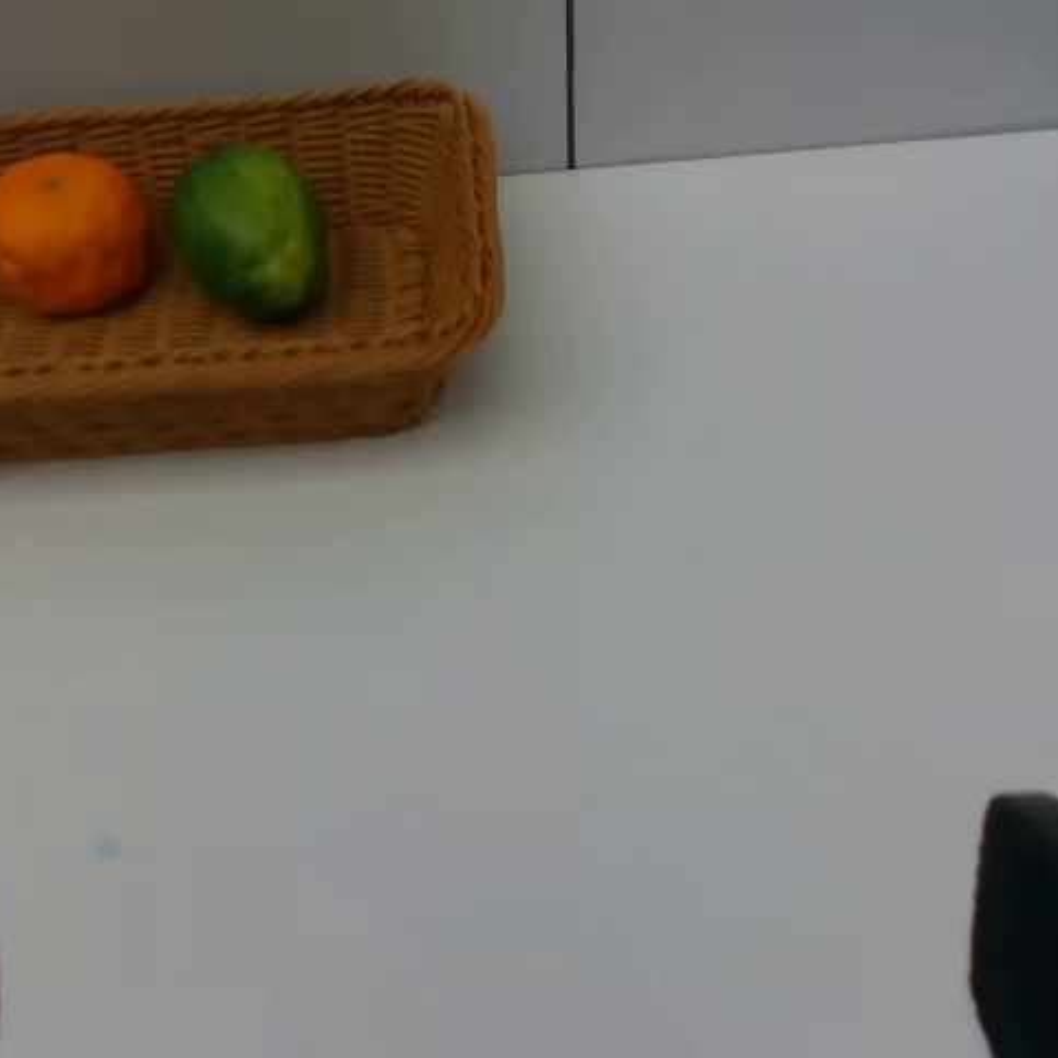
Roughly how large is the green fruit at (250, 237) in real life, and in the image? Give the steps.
True size ≈ 7.3 cm
Edges: (250, 146), (250, 318)
Apparent size = 318 − 146 = 172 px
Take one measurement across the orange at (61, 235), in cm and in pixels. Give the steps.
True size ≈ 7.1 cm
Edges: (61, 153), (61, 314)
Apparent size = 314 − 153 = 161 px
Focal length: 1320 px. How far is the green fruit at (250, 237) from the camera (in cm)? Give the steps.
Depth = focal length × true size / apparent size = 1320 × 7.3 / 172 = 56.0 cm
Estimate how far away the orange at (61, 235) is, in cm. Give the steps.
Depth = focal length × true size / apparent size = 1320 × 7.1 / 161 = 58.2 cm
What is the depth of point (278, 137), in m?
0.620
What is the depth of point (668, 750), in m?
0.437
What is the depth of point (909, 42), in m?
0.631
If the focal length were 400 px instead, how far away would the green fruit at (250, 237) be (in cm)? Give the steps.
Depth = focal length × true size / apparent size = 400 × 7.3 / 172 = 17.0 cm
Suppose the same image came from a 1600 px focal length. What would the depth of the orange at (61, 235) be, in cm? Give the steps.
Depth = focal length × true size / apparent size = 1600 × 7.1 / 161 = 70.6 cm
